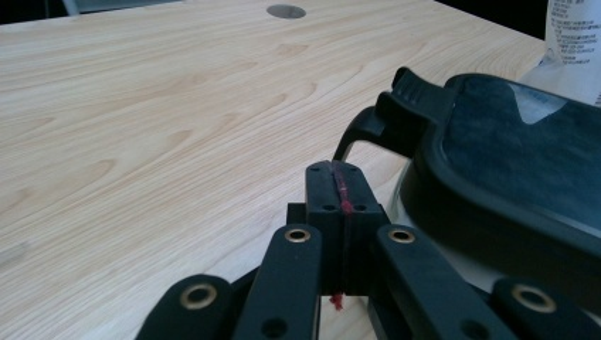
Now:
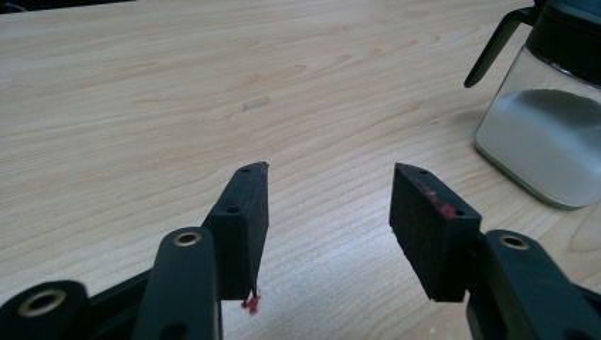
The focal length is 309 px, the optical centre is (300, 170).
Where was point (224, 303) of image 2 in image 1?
out of view
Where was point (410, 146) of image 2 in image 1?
hidden
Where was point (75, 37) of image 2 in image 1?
out of view
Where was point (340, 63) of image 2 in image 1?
[173, 146]
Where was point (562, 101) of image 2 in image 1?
hidden
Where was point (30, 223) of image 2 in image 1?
out of view
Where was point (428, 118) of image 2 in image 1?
hidden
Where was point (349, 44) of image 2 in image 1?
[195, 108]
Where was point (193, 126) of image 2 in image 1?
out of view
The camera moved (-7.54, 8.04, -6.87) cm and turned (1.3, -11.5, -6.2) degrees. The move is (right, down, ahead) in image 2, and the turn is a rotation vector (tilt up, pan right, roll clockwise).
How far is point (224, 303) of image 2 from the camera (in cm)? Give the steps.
Match in image 1: out of view, so can't triangulate
Depth by eye ≈ 12.3 cm
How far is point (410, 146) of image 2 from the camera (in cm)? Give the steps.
Match in image 1: hidden, so can't triangulate
Depth by eye ≈ 20.2 cm
